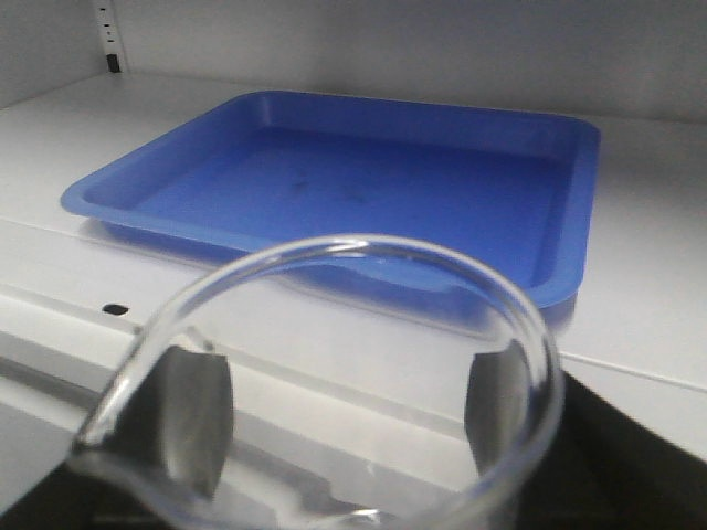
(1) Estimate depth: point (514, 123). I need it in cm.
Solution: It's roughly 46 centimeters from the lens.
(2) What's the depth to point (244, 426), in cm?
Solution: Maybe 23 centimeters.
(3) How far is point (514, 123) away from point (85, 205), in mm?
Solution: 331 millimeters
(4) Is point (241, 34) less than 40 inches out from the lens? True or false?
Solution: True.
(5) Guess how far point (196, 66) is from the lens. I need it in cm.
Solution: Estimated at 70 centimeters.
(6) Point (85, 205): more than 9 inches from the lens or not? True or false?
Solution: True.
